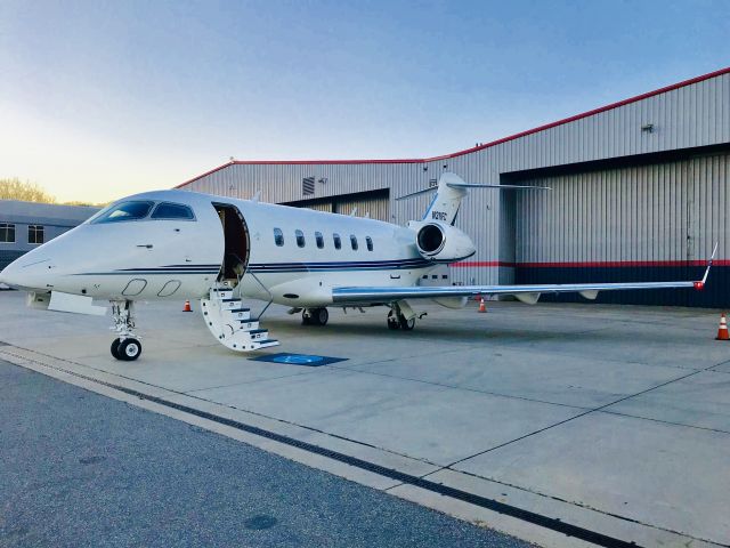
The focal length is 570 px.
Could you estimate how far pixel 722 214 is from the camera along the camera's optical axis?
21.3 m

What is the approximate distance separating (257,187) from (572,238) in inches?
734

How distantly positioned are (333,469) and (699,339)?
1088 cm

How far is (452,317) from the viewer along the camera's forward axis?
720 inches

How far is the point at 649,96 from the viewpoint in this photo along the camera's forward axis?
2086cm

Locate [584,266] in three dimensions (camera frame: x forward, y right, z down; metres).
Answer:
(25.03, 9.66, -0.33)

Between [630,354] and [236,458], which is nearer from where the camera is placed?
[236,458]

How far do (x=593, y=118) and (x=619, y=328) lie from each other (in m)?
11.0

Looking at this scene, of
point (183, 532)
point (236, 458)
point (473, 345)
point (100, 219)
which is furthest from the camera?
point (473, 345)

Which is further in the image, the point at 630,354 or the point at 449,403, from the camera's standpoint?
the point at 630,354

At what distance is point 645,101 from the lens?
2095 centimetres

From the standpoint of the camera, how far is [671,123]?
20438 mm

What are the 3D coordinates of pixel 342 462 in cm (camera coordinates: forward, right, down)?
(433, -17, 144)

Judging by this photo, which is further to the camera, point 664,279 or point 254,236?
point 664,279

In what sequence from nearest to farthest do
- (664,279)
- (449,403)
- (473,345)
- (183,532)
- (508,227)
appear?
1. (183,532)
2. (449,403)
3. (473,345)
4. (664,279)
5. (508,227)

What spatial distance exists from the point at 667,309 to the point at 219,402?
20.3 metres

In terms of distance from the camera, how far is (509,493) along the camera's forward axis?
3719 millimetres

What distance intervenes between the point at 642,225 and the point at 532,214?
16.4ft

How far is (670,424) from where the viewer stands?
533cm

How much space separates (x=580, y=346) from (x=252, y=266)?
21.7 ft

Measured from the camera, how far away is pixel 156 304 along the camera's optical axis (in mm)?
24391

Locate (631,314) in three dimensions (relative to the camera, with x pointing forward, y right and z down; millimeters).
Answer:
(19531, 9146, 1390)

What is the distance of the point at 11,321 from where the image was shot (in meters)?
15.8
